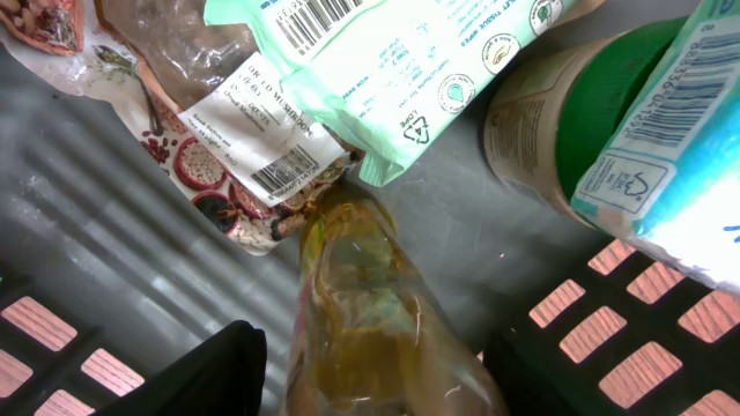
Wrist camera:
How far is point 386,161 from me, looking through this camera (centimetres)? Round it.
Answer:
13 centimetres
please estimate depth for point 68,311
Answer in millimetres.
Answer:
161 millimetres
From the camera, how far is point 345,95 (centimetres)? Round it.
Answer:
12 centimetres
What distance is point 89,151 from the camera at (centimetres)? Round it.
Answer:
16 centimetres
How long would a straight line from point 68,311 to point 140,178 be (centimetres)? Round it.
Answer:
6 centimetres
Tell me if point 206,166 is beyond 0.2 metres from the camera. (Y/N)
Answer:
N
